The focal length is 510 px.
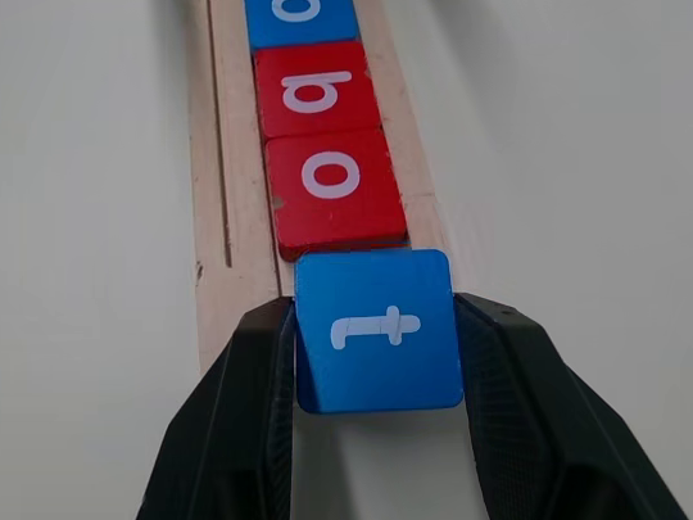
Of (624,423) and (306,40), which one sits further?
(306,40)

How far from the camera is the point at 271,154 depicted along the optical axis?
133 mm

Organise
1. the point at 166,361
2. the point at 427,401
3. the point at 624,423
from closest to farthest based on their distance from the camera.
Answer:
the point at 624,423, the point at 427,401, the point at 166,361

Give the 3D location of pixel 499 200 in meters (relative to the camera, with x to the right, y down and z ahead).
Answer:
(0.044, -0.017, 0.146)

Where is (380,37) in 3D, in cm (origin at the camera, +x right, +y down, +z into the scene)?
(1.0, -6.8, 15.5)

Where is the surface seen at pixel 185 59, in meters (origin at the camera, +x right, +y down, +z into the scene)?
(-0.051, -0.063, 0.158)

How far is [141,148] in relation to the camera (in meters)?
0.145

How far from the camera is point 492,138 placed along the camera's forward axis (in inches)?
6.05

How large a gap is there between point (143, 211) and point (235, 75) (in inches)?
1.88

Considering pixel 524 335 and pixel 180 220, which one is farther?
pixel 180 220

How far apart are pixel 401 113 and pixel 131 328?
0.093m

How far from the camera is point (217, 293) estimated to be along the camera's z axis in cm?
12.1

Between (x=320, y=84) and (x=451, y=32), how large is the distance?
2.18 inches

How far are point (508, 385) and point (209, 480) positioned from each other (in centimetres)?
4.1

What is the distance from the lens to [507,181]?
0.148 meters

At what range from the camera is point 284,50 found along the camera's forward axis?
0.145 metres

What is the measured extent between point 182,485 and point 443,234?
9.2 cm

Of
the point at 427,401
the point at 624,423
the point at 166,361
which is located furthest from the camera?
the point at 166,361

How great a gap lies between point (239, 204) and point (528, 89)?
9.8 cm

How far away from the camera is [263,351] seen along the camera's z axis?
0.248 ft

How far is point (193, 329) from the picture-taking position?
126 mm

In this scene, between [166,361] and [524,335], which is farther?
[166,361]

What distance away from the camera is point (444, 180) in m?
0.147
